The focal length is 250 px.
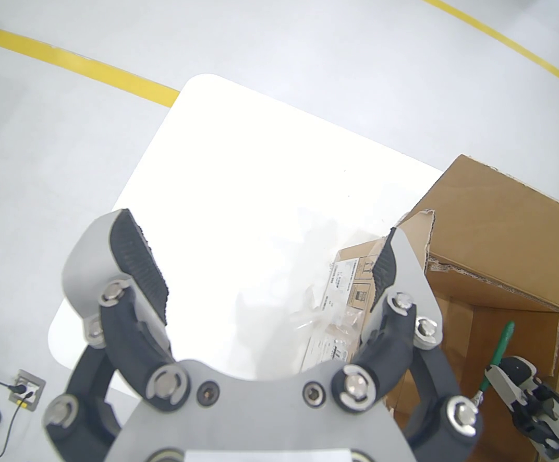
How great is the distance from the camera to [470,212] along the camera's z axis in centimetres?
27.6

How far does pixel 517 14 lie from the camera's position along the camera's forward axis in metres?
1.74

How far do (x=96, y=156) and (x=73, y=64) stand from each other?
53.1 cm

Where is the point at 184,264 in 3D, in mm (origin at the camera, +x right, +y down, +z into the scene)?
(-162, 58, 421)

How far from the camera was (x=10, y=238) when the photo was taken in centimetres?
89.6

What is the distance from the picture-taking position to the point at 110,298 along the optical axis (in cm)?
7.5

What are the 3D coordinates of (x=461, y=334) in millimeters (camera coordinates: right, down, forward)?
(344, 197, 483)

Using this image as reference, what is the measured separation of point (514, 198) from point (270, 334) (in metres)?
0.37

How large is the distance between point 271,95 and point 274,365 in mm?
1202

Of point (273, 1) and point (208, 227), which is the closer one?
point (208, 227)

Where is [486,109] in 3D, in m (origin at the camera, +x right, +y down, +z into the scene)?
(1.236, -0.718, 1.447)

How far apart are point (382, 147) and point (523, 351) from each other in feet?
1.39

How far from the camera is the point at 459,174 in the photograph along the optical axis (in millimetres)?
251

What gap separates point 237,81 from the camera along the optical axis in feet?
3.91

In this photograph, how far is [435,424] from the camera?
0.221 feet

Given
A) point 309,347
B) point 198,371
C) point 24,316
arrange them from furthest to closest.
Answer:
point 24,316 > point 309,347 > point 198,371

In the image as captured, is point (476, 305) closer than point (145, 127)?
Yes

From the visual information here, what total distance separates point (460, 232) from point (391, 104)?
4.272 feet

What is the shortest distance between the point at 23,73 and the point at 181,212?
1414 mm

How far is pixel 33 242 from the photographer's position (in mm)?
912

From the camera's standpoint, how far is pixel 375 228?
1.629ft

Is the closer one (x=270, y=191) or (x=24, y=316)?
(x=270, y=191)

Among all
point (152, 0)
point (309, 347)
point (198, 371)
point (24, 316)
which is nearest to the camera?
point (198, 371)
